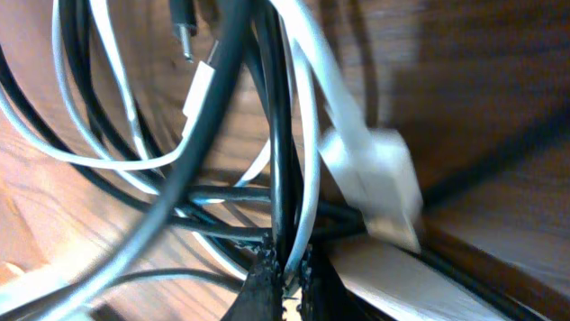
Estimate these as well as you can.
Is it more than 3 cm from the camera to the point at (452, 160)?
yes
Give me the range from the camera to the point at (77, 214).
roughly 28.1 cm
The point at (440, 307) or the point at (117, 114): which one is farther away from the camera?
the point at (117, 114)
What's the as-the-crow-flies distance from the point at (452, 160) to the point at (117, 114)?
roughly 14.9 cm
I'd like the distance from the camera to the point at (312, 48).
roughly 6.2 cm
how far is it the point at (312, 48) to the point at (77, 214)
roughly 31.2 cm
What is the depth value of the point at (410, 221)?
roughly 6.9 cm
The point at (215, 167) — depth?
roughly 11.2 cm
